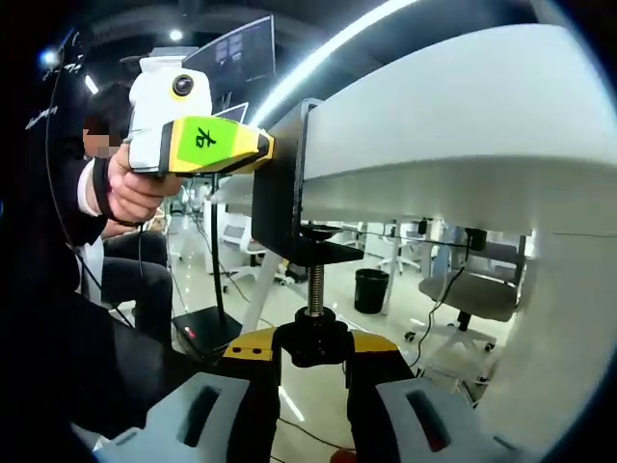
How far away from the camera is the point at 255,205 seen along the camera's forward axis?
97 millimetres

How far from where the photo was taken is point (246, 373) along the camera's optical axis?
6.1 cm

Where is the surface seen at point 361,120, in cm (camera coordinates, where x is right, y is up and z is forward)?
(1.0, 2.7, 4.3)

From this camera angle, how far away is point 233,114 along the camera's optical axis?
74.6 cm

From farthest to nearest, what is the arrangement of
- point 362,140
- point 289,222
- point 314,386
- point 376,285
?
point 376,285
point 314,386
point 289,222
point 362,140

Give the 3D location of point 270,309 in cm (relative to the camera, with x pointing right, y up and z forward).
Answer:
(-33.5, -55.3, 136.4)

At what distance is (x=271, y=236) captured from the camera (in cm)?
8.0

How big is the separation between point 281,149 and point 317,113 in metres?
0.02

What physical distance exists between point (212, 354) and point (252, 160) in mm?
968

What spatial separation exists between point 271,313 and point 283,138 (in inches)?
55.27

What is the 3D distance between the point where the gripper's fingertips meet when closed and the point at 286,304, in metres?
1.45

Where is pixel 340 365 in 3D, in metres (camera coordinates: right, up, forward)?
(0.113, -0.642, 0.829)

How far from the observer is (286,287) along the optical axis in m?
1.80

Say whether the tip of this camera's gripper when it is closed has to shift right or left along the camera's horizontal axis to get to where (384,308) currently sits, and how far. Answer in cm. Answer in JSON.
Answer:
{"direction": "right", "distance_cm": 48.5}

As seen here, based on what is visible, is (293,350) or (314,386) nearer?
(293,350)

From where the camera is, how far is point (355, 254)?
8.7 cm

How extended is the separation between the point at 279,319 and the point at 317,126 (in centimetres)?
134.6

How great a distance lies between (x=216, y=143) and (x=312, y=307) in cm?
8.6

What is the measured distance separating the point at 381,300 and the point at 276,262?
1000 millimetres

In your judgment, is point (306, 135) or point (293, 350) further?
point (293, 350)

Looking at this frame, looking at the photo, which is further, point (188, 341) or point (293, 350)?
point (188, 341)

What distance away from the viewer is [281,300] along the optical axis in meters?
1.53

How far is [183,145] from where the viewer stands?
7.1 cm

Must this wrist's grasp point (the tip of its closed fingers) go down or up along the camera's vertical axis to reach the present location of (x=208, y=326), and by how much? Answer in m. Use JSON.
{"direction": "down", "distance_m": 0.453}

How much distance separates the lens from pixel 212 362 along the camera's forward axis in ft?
2.32

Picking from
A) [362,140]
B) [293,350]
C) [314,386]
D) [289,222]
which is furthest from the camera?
[314,386]

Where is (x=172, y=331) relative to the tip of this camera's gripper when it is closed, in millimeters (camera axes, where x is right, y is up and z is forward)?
(-821, -500, 697)
